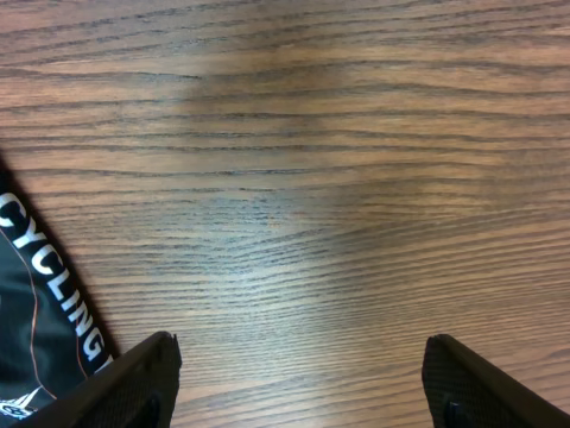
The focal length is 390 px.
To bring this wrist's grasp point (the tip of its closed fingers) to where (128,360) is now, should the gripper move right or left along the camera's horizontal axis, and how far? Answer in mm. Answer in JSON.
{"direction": "left", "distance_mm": 34}

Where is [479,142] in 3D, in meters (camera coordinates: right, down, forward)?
(0.077, -0.028, 0.148)

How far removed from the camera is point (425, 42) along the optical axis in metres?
0.130

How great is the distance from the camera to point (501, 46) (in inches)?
5.19

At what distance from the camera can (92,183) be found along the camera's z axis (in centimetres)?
15.0

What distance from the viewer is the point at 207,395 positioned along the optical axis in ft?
0.690

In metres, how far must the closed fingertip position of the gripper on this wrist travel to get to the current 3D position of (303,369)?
0.119

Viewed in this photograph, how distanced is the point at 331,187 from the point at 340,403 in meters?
0.137

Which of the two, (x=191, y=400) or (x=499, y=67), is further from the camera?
(x=191, y=400)

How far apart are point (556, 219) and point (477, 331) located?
7.0 centimetres

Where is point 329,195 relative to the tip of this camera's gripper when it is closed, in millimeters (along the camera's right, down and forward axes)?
(15, -42, 62)

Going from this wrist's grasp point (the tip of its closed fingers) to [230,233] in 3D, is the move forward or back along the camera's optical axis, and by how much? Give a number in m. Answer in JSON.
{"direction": "forward", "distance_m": 0.068}

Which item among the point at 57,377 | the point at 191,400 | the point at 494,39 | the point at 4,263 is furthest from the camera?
the point at 191,400

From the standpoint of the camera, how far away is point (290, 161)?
14.9 centimetres

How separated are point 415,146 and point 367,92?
29 mm

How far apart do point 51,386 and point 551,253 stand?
0.243 metres

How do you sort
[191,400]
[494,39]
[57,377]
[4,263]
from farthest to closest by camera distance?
[191,400] → [57,377] → [4,263] → [494,39]

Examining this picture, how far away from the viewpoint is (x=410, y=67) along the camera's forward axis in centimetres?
13.4

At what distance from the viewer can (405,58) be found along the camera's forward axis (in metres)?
0.133

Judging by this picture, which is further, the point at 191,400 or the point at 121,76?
the point at 191,400

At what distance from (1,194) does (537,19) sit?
202 millimetres

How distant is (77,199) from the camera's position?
0.153 metres

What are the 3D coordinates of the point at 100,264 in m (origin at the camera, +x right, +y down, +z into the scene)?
(-0.079, 0.022, 0.167)

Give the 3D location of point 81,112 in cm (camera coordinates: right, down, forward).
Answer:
(-7.1, -3.6, 13.7)

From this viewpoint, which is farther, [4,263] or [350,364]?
[350,364]

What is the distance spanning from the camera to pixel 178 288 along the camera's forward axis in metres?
0.175

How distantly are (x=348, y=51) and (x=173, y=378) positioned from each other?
0.113 m
